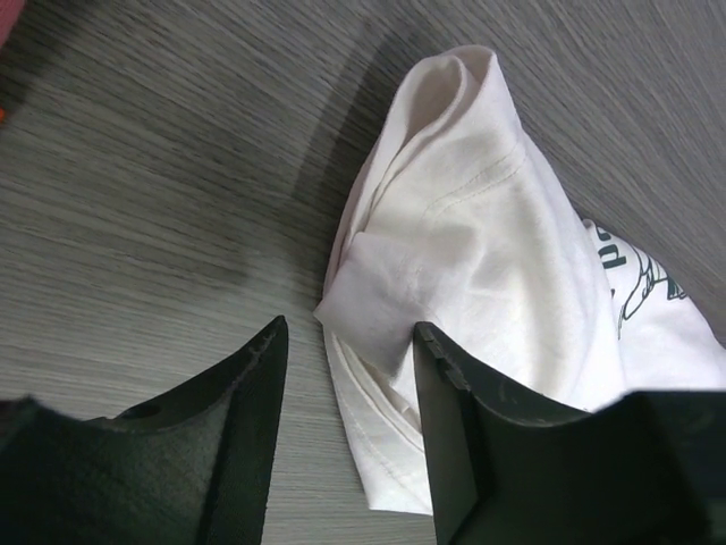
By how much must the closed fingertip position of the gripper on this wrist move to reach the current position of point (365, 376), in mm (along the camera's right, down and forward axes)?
(4, 21, 26)

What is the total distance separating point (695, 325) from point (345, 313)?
0.823 feet

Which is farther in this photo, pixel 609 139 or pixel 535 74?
pixel 609 139

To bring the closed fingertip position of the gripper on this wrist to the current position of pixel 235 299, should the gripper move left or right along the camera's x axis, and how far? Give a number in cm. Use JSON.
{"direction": "left", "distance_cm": 4.4}

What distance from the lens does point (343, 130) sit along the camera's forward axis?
0.157 meters

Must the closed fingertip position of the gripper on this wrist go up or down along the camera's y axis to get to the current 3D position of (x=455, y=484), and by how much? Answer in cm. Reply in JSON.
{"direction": "down", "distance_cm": 2.4}

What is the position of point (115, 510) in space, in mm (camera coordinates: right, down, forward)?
(-27, 26, 48)

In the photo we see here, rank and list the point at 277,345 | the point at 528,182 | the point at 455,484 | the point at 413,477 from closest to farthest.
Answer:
the point at 455,484 → the point at 277,345 → the point at 528,182 → the point at 413,477

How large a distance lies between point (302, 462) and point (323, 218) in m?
0.121

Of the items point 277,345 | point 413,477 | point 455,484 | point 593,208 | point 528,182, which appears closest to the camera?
point 455,484

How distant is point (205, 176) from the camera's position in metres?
0.142

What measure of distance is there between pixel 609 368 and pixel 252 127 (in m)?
0.200

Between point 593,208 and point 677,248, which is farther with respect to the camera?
point 677,248

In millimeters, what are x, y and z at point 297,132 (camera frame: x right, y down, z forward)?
(-22, -48, 150)

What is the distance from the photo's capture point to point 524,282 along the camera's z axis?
0.178 m

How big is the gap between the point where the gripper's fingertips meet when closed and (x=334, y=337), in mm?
30

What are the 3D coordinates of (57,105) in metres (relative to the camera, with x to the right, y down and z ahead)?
(-0.082, -0.045, 0.118)

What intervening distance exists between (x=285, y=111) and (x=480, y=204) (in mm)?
74

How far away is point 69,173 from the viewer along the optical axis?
12.5 cm

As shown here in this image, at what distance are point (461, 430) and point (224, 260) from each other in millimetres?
105

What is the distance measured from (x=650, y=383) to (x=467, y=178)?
21.6 cm

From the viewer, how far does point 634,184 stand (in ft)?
0.811

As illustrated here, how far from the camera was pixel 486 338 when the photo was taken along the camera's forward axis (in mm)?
184

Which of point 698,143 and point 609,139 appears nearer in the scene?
point 609,139

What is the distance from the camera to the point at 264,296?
0.169m

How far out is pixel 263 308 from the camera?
6.71 inches

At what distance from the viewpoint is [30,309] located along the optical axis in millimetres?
134
